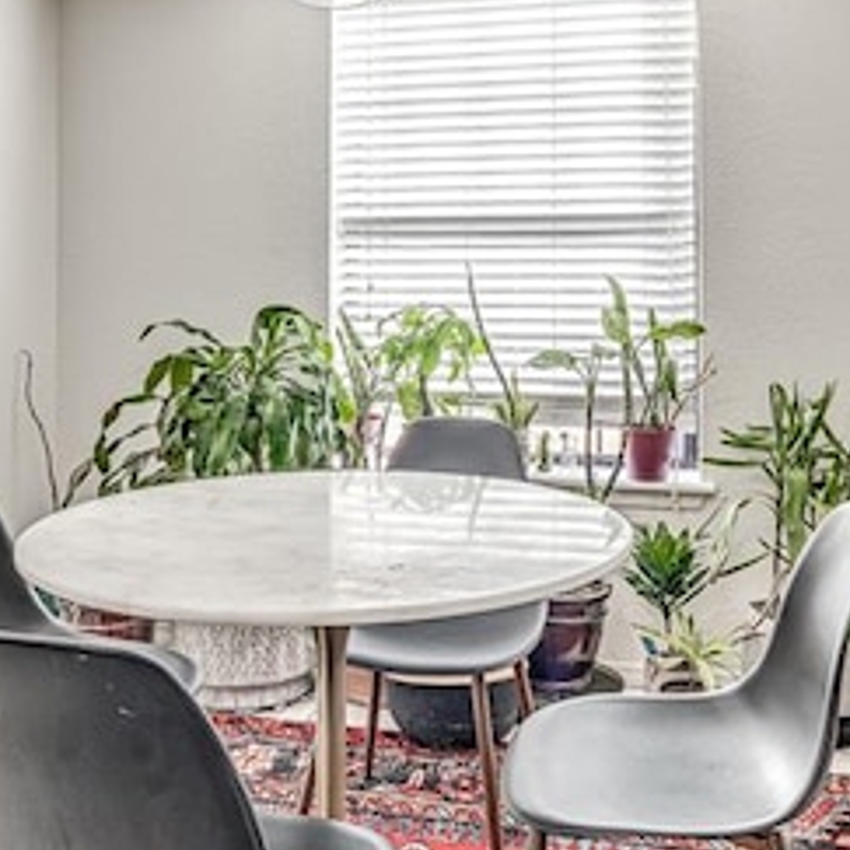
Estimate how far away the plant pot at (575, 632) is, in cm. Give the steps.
Edges: (577, 590), (557, 699)
Actual size ≈ 29.8 cm
Size in the image = √((577 − 557)² + (699 − 590)²) = 111 px
Focal length ≈ 1170 px
Distance = focal length × actual size ÷ size in the image = 1170 × 29.8 ÷ 111 = 314.1 cm
